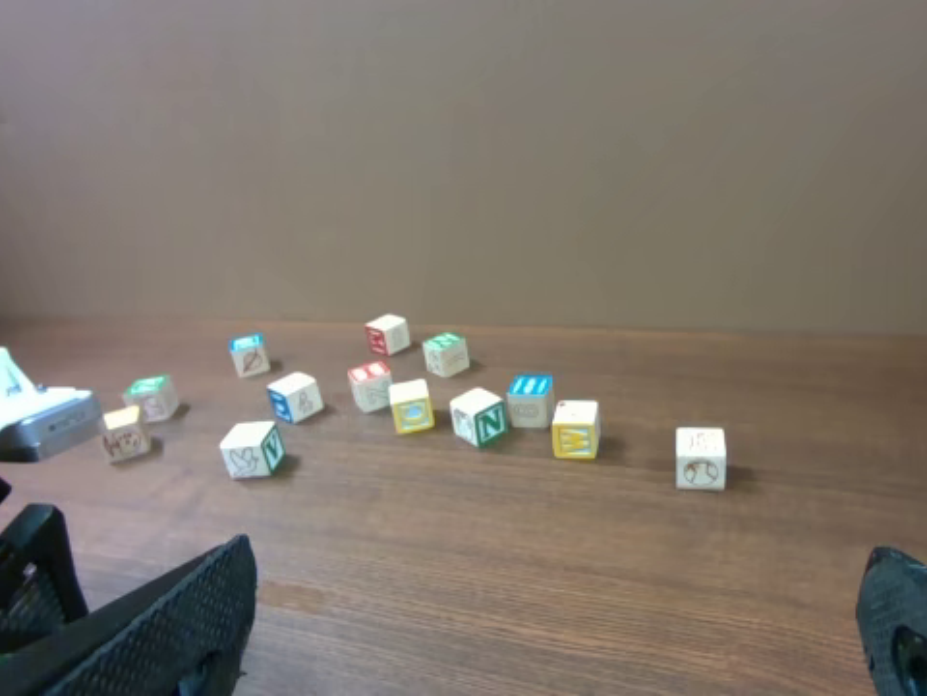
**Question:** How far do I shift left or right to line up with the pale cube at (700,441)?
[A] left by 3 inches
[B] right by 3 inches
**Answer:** [B]

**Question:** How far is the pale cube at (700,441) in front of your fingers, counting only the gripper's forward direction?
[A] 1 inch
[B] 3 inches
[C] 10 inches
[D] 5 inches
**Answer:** [C]

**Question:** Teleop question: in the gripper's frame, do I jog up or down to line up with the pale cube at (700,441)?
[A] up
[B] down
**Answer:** [B]

